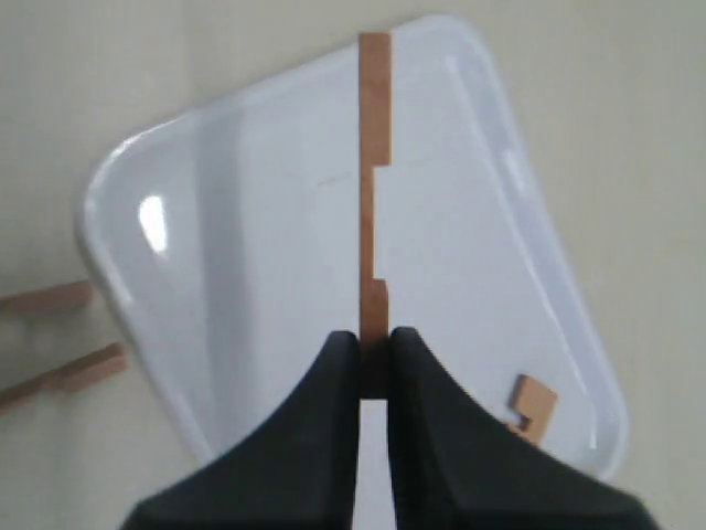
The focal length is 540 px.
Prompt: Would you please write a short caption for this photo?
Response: A dark gripper holds a thin, notched brown piece above a shallow white tray.

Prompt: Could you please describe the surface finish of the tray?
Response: It looks smooth and plain, with a bright glossy reflection on one side.

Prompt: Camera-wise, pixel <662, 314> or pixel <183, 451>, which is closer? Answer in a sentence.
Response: Pixel <183, 451> is closer to the camera.

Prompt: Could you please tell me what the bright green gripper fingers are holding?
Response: The fingers are black, not green; they hold a thin brown piece.

